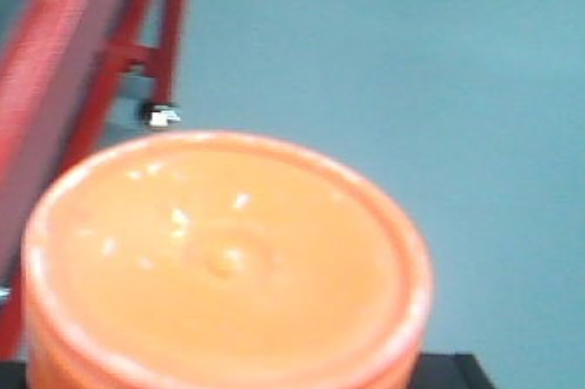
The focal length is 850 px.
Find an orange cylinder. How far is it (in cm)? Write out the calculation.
Position in the image: (227, 249)
Opposite edges: (26, 376), (411, 376)
Span in the image = 411 - 26 = 385 px
True span ≈ 4.4 cm
Distance = focal length · true span / span in the image = 850 · 4.4 / 385 = 9.7 cm
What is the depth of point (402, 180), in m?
1.635
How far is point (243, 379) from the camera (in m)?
0.086
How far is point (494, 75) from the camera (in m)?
1.861
